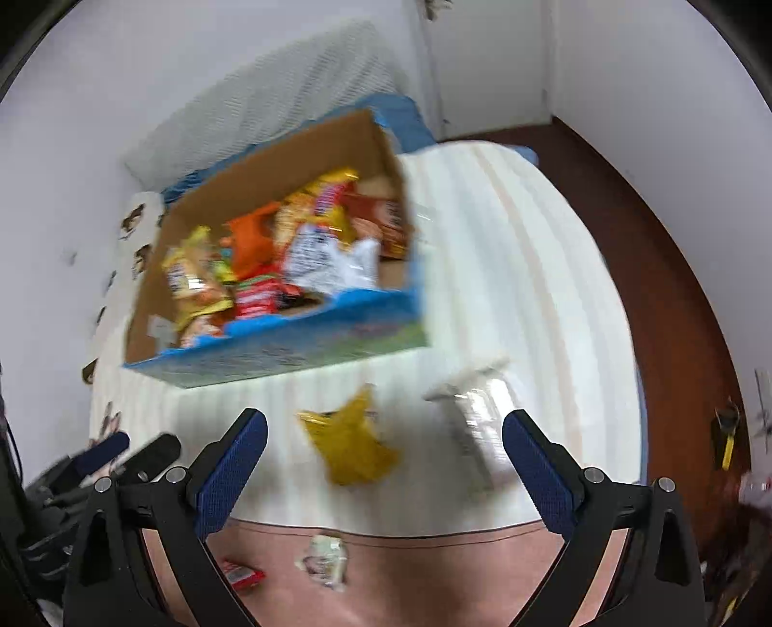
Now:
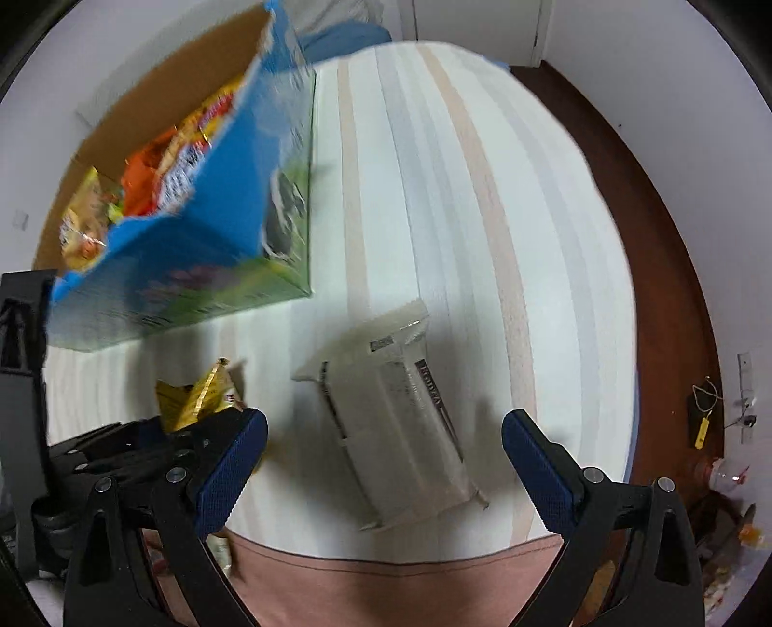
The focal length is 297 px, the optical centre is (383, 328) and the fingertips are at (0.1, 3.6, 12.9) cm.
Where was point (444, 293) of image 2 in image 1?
[516, 343]
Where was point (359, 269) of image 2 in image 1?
[461, 329]
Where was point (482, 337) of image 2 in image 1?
[541, 372]
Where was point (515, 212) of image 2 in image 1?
[554, 289]
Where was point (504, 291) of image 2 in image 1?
[552, 339]
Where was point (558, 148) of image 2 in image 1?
[578, 238]
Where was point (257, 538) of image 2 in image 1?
[378, 531]
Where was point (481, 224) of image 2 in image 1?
[535, 298]
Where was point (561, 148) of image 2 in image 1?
[580, 237]
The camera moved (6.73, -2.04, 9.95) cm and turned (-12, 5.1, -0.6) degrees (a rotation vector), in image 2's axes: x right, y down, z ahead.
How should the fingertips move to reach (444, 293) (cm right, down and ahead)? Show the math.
In image 1: (516, 343)
Lens distortion: too large to triangulate
Estimated depth ≈ 16.9 cm
Right of the camera = (x - centre x) · depth / focal length = (444 - 383) · 16.9 / 297 = 3.5 cm
Down from the camera = (y - centre y) · depth / focal length = (293 - 328) · 16.9 / 297 = -2.0 cm
From the fingertips = (right, down, depth) - fingertips = (3.5, -2.0, 16.9) - (0.1, 3.6, 12.9) = (3.4, -5.6, 4.0) cm
Would the fingertips close on that exact spot? no
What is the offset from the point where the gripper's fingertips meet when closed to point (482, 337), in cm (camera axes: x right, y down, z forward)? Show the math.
In image 1: (541, 372)
Lens distortion: too large to triangulate
Estimated depth ≈ 16.1 cm
Right of the camera ≈ 5.6 cm
Down from the camera ≈ 0.5 cm
From the fingertips = (right, down, depth) - fingertips = (5.6, 0.5, 16.1) - (0.1, 3.6, 12.9) = (5.5, -3.1, 3.2) cm
Would the fingertips close on that exact spot? no
